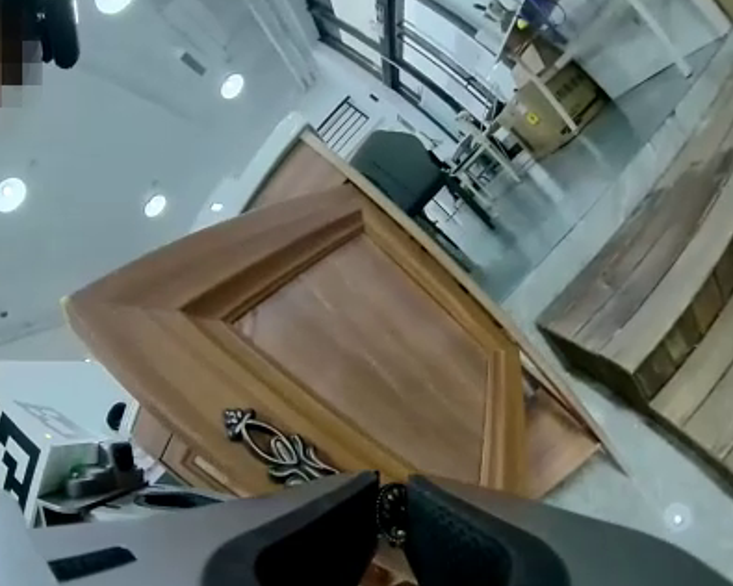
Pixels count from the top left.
Of the two, the point at (433, 102) and the point at (620, 356), which one is farther back? Reply in plain English.
Of the point at (433, 102) and the point at (620, 356), the more distant from the viewpoint is the point at (433, 102).

Of the two, the point at (257, 119) and the point at (639, 438), which one is farther back? Reply in plain English.
Of the point at (257, 119) and the point at (639, 438), the more distant from the viewpoint is the point at (257, 119).

Of the two, the point at (592, 247) and the point at (557, 429), which one is farther back? Reply in plain English.
Of the point at (592, 247) and the point at (557, 429), the more distant from the viewpoint is the point at (592, 247).

